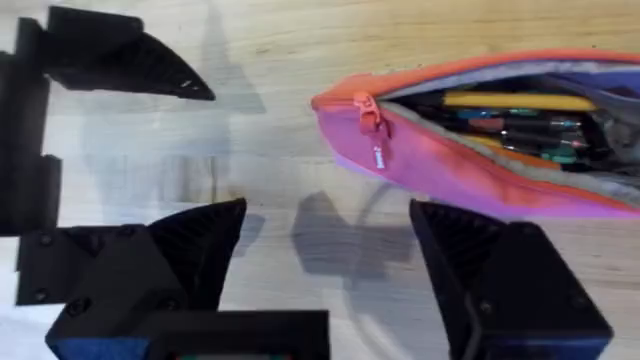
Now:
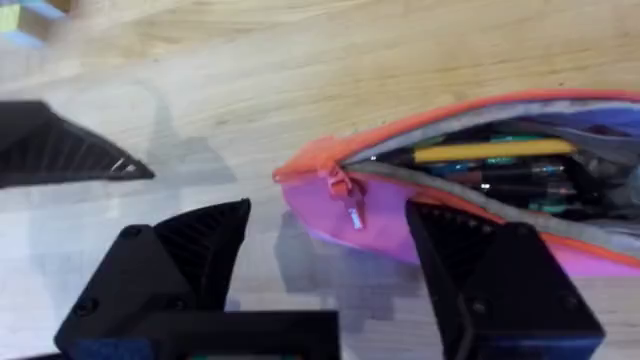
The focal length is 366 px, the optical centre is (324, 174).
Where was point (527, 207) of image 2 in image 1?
[539, 156]
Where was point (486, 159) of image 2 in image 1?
[509, 109]
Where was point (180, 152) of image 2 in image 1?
[222, 75]
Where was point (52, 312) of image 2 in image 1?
[98, 207]
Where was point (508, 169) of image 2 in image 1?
[528, 120]
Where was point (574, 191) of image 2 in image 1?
[586, 144]
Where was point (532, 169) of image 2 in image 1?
[551, 122]
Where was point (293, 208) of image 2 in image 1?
[326, 136]
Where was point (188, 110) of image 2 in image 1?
[233, 36]
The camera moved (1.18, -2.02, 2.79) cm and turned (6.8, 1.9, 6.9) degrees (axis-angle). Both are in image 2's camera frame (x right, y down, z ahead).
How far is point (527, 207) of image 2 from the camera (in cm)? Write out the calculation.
Match in image 1: (539, 156)
Lens distortion: small
With the camera's turn undone = (539, 156) rotated by (-6.8, -1.9, -6.9) degrees = (521, 175)
Parallax in y = 175 - 207 = -32 px
Pixels from centre = 175 - 174 = 1 px
Depth = (focal length * move down - pixels from centre * move ahead) / parallax = (366 * (-2.02) - 1 * 2.79) / (-32) = (-739.32 - 2.79) / (-32) = -742.11 / (-32) = 23.2 cm
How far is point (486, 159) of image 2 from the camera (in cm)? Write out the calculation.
Match in image 1: (509, 109)
Lens distortion: small
With the camera's turn undone = (509, 109) rotated by (-6.8, -1.9, -6.9) degrees = (485, 133)
Parallax in y = 133 - 159 = -26 px
Pixels from centre = 133 - 174 = -41 px
Depth = (focal length * move down - pixels from centre * move ahead) / parallax = (366 * (-2.02) - (-41) * 2.79) / (-26) = (-739.32 - (-114.39)) / (-26) = -624.93 / (-26) = 24.0 cm
